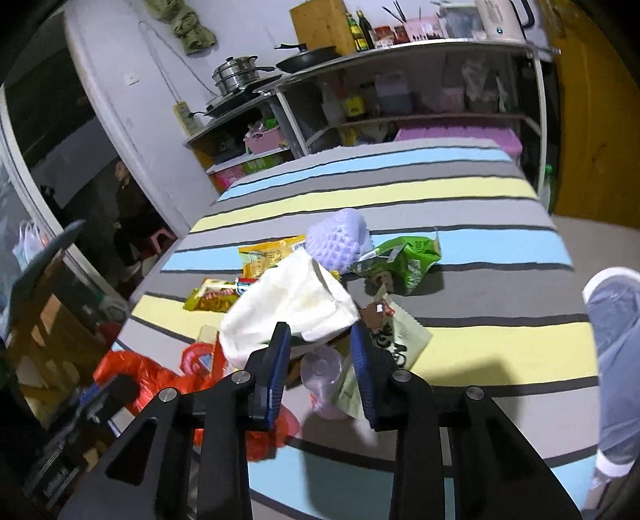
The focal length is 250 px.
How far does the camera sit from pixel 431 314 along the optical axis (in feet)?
0.544

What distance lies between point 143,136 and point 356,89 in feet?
3.778

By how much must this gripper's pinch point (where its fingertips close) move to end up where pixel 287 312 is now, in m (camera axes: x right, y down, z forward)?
(-0.020, -0.010, 0.022)

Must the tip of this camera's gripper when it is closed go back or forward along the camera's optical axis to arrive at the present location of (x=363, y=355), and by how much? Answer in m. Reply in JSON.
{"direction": "back", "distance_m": 0.039}

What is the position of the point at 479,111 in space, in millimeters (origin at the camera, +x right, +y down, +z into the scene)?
(693, -675, 721)

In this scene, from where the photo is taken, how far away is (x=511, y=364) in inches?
4.49

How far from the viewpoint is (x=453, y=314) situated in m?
0.158

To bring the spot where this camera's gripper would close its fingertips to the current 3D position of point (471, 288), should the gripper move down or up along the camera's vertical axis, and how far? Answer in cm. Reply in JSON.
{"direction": "up", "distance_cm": 2.1}

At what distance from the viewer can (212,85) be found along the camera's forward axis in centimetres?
120.8

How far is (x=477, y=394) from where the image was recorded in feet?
0.201

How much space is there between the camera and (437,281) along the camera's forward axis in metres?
0.182

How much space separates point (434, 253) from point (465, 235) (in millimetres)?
93

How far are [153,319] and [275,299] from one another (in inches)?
10.18

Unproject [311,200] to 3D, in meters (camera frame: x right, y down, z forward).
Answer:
(-0.010, -0.099, 0.346)

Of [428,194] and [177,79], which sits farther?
[177,79]

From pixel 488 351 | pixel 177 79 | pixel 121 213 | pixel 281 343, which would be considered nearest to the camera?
pixel 281 343

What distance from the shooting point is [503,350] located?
0.405 feet

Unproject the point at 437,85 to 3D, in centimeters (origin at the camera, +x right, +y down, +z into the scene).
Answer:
(57.6, -88.6, 83.3)

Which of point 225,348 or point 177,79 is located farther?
point 177,79

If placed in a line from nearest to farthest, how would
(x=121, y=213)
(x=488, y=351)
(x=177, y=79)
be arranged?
(x=488, y=351), (x=177, y=79), (x=121, y=213)

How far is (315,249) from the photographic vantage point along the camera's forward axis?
8.37 inches

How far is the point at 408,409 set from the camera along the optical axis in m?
0.061

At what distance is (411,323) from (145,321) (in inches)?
14.17

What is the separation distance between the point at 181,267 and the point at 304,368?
1.061 feet

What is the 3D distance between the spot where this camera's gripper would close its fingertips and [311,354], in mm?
14

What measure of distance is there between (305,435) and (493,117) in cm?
124.1
